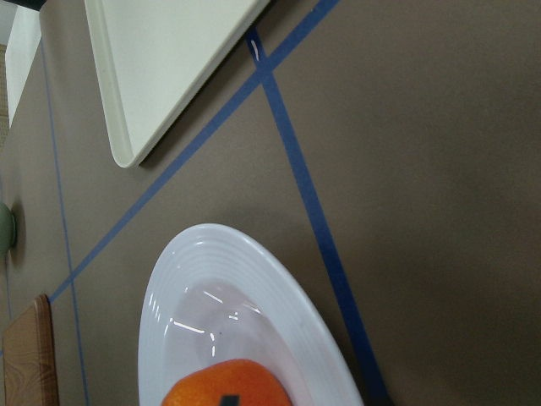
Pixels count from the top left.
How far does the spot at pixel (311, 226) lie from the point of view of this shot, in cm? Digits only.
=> 20.8
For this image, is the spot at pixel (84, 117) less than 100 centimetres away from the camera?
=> Yes
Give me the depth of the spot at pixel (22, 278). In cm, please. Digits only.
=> 70.8
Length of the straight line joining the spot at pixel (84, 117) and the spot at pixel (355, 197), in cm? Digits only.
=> 39.6
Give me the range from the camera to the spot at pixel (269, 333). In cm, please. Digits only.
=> 20.3
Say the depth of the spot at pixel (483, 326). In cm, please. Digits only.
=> 14.7
